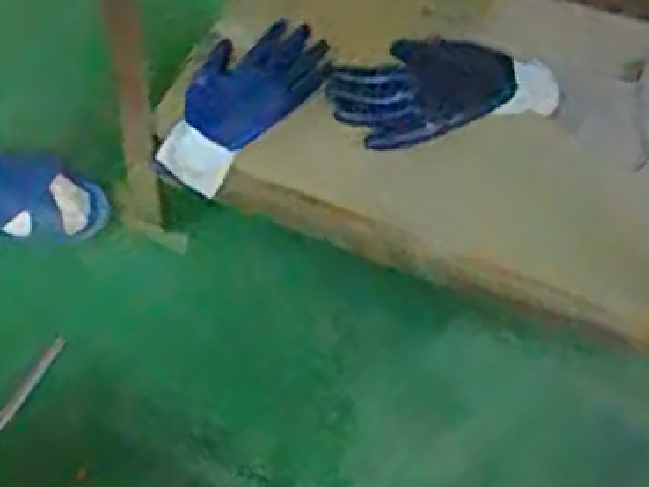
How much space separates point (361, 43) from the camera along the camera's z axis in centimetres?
114.4

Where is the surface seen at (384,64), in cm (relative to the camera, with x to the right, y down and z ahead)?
(6.1, -18.5, 113.3)

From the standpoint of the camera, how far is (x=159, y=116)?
107.8 centimetres

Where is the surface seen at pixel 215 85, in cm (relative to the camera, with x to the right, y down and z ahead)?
(-11.0, -16.0, 109.4)

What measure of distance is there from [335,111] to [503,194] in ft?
0.606

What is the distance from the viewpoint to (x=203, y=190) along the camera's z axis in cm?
105.9

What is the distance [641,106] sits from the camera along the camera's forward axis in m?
1.115

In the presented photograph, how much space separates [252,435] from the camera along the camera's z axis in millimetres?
1084

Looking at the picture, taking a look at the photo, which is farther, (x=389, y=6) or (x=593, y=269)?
(x=389, y=6)

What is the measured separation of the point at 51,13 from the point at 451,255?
0.511 meters

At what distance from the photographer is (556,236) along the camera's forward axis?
1053 millimetres

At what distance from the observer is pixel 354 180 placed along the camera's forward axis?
1.075 meters

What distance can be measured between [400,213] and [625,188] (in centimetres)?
21.4

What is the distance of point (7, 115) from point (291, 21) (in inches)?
12.89

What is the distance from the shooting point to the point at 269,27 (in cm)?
113.8

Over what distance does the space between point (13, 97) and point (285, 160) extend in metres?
0.331

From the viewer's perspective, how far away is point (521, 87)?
1.085 m

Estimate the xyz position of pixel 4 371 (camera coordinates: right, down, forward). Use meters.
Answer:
(-0.334, 0.135, 1.113)

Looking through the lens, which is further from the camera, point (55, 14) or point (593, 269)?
point (55, 14)

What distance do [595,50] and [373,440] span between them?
17.70 inches
